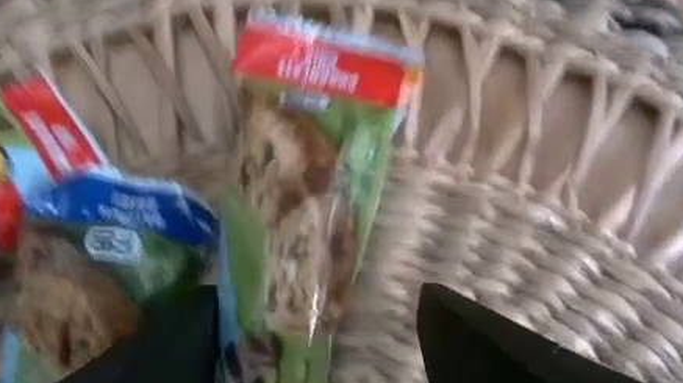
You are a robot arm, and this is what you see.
How far does the hand have to reach forward to get level with the basket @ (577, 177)?
Answer:
Approximately 2.2 centimeters.
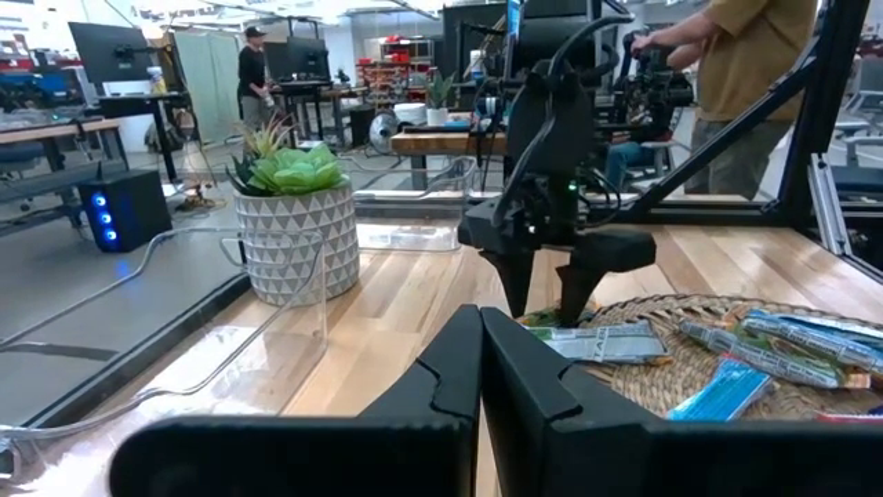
How far does the hand have to reach forward to get level with the potted plant @ (293, 187)?
Answer:
Approximately 36.2 centimeters.
